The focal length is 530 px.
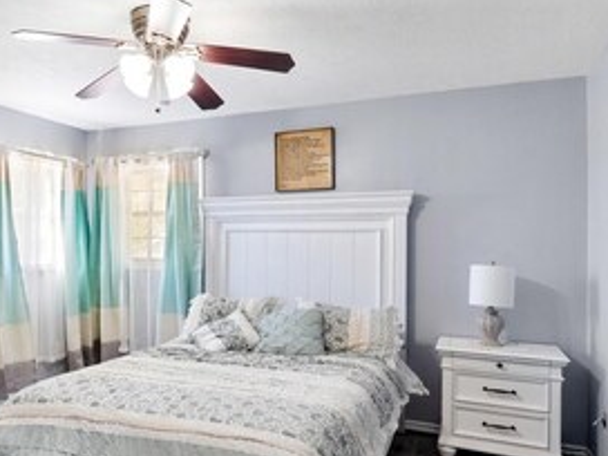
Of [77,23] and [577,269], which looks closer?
[77,23]

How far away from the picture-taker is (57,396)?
7.21 ft

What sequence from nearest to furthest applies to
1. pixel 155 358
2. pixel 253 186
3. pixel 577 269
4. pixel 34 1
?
pixel 34 1
pixel 155 358
pixel 577 269
pixel 253 186

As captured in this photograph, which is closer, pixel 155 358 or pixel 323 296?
pixel 155 358

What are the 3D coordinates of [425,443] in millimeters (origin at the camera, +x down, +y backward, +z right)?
(1468, -3680, 782)

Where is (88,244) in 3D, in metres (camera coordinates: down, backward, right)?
(0.16, -4.54, -1.99)

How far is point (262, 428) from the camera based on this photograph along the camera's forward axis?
76.2 inches

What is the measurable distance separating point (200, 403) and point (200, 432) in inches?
9.0

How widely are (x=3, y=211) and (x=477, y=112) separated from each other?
353cm

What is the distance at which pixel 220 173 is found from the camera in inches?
174

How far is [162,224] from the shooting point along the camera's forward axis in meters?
4.51

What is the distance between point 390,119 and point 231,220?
1453 millimetres

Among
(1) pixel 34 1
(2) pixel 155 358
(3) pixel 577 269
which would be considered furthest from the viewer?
(3) pixel 577 269

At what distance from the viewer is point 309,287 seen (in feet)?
13.2

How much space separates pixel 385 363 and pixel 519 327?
3.57 ft

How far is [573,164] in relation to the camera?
3.69 metres

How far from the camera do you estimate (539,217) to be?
3735 millimetres

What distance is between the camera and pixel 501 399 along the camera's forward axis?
11.0ft

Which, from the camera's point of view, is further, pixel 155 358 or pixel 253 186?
pixel 253 186

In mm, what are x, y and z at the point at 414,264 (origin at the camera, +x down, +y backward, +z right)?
(273, -3935, 751)

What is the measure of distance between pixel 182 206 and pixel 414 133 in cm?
192

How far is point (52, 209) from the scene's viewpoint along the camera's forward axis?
4.27m

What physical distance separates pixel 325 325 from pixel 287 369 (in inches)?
26.1
